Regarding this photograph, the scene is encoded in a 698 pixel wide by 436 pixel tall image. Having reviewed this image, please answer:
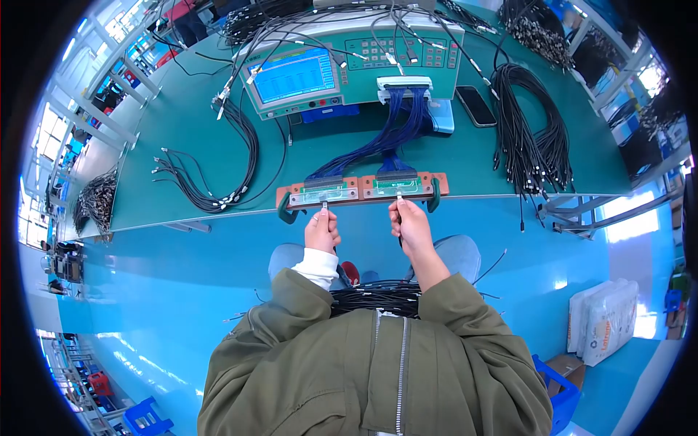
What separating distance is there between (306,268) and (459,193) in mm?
344

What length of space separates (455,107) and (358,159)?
1.012 ft

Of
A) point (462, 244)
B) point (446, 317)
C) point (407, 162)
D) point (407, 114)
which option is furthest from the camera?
point (462, 244)

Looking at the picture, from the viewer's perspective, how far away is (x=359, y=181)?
447 millimetres

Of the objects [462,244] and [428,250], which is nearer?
[428,250]

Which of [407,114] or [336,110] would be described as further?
[336,110]

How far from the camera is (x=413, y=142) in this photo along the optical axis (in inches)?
18.46

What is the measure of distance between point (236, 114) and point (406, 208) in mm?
549

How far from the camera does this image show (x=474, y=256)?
0.566m

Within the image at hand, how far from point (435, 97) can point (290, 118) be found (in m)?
0.353

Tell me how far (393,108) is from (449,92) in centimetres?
15.2

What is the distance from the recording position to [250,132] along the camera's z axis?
1.652 ft

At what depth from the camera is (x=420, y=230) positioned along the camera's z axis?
0.381 metres

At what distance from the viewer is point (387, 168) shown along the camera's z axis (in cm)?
44.9

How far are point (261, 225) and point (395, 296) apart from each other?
983mm

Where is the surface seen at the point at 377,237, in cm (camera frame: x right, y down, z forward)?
(8.3, 7.5, 117.3)

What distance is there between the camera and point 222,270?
1.334 meters

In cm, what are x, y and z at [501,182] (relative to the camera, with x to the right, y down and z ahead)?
(33.3, -9.7, 44.7)

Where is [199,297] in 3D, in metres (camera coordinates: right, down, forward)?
(-1.307, 0.595, 1.371)

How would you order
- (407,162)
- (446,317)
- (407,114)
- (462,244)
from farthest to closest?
1. (462,244)
2. (407,162)
3. (407,114)
4. (446,317)

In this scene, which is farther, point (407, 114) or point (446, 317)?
point (407, 114)

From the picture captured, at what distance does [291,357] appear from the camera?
0.227 m

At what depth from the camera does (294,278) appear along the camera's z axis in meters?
0.365
